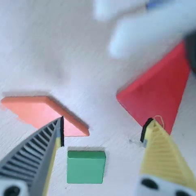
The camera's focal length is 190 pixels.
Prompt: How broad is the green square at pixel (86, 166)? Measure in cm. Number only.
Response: 3.3

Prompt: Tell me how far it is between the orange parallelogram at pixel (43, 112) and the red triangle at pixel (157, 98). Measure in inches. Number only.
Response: 3.4

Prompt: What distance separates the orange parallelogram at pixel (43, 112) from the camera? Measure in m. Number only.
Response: 0.140

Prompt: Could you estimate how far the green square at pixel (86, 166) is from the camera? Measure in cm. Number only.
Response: 16.4

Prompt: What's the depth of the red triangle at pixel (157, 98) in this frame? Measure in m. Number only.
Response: 0.140

